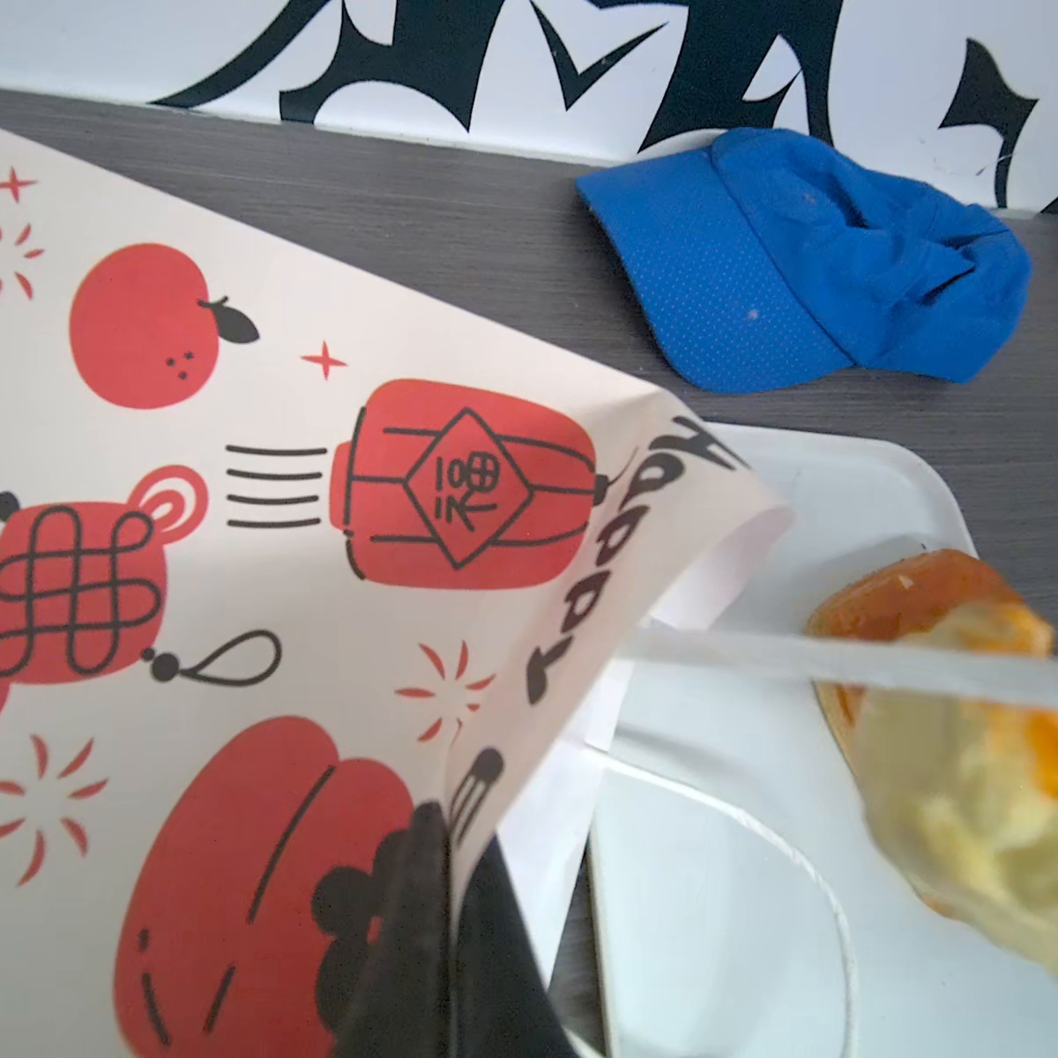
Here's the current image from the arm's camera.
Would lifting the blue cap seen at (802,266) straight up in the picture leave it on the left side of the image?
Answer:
no
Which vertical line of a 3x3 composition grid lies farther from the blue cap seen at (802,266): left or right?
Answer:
left
